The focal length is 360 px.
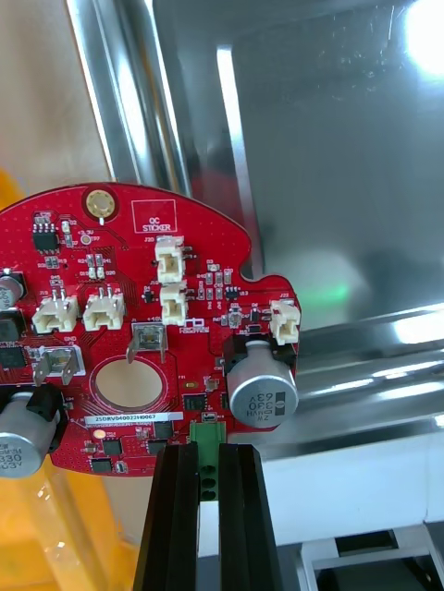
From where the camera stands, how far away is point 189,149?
167 millimetres

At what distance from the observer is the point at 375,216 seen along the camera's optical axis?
0.18 metres

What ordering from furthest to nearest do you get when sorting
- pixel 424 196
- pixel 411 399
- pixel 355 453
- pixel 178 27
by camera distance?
1. pixel 355 453
2. pixel 411 399
3. pixel 424 196
4. pixel 178 27

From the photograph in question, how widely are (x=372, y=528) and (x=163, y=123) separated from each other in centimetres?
29.3

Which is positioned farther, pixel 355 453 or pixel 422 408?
pixel 355 453

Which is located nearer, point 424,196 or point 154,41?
point 154,41

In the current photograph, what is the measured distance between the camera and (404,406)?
195mm

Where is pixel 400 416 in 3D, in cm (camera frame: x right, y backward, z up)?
(9.9, -19.1, -6.9)

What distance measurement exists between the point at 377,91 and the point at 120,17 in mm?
115

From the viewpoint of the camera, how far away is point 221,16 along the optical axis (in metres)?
0.15

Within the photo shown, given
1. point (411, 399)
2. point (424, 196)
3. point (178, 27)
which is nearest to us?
point (178, 27)

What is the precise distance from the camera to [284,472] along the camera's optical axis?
0.768 ft

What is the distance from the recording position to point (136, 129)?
16.2 centimetres

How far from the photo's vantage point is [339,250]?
18.4 cm

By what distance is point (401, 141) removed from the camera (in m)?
0.17

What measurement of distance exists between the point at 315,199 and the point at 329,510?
0.687ft

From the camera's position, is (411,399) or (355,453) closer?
(411,399)

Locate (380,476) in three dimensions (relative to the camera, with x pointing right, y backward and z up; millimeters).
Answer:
(111, -238, -126)

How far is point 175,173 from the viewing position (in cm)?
16.9

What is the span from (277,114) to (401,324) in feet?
0.42

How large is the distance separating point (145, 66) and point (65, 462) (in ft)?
0.52

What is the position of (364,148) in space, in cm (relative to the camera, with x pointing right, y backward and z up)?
(7.1, -16.9, 6.5)

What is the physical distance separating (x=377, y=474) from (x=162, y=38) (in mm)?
276
